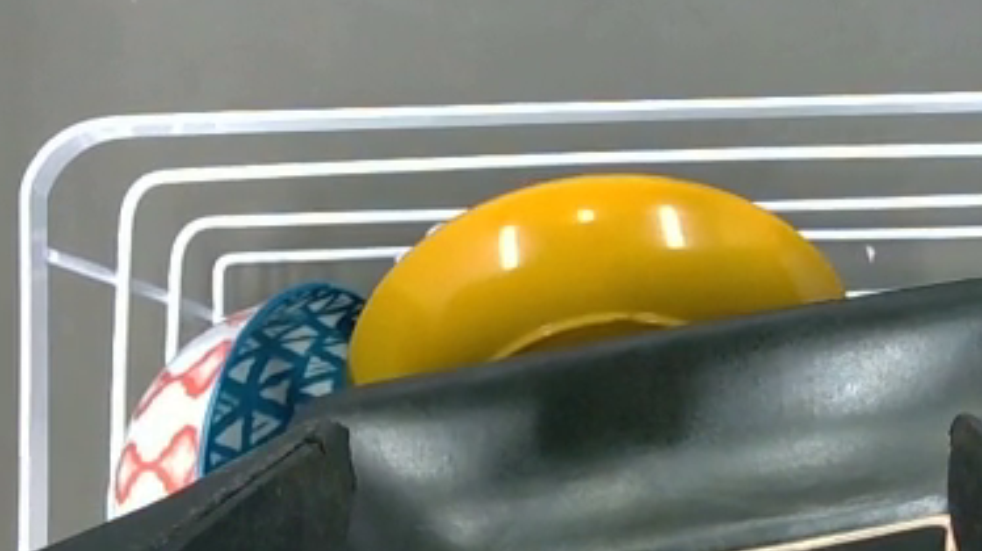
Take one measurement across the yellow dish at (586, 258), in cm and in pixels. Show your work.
Physical span ≈ 11.1 cm
Edges: (369, 299), (782, 223)
Span in pixels = √((782 - 369)² + (299 - 223)²) = 420 px
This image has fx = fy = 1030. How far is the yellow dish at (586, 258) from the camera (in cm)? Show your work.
Depth = focal length × physical span / span in pixels = 1030 × 11.1 / 420 = 27.2 cm
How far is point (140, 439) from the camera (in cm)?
24.2
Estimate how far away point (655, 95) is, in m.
0.391
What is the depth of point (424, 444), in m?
0.225
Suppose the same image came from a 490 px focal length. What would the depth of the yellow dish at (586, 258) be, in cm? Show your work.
Depth = focal length × physical span / span in pixels = 490 × 11.1 / 420 = 12.9 cm
